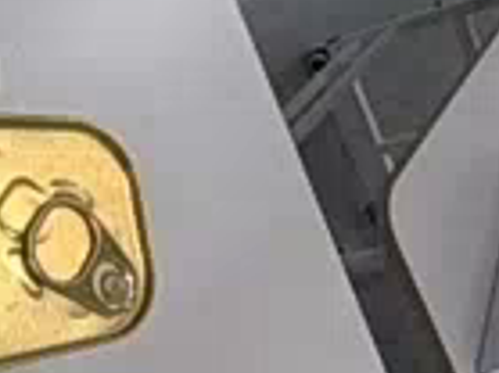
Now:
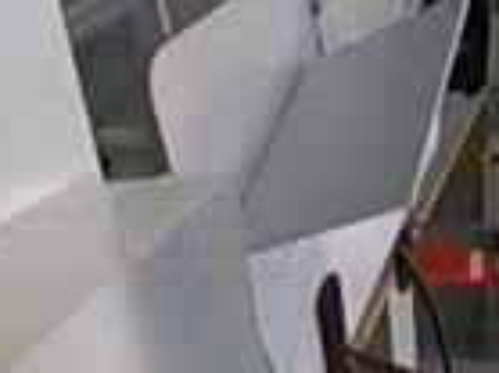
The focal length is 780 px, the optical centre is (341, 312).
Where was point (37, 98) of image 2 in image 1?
[326, 344]
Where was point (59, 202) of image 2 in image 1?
out of view
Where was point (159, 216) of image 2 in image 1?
out of view
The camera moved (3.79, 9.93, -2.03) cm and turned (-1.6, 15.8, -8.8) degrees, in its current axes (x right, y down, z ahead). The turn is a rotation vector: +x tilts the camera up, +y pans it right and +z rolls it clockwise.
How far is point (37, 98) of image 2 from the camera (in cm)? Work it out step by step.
Same point in image 1: (326, 344)
Lens distortion: small
With the camera's turn undone = (326, 344) rotated by (1.6, -15.8, 8.8) degrees = (102, 303)
Parallax in y = 303 - 98 = 205 px
Pixels from centre = 303 - 312 = -9 px
Depth = (focal length * move down - pixels from centre * move ahead) / parallax = (780 * 9.93 - (-9) * (-2.03)) / 205 = (7745.4 - 18.27) / 205 = 7727.13 / 205 = 37.7 cm
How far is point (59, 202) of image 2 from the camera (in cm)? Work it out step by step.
Same point in image 1: out of view, so can't triangulate
Depth ~ 37.1 cm
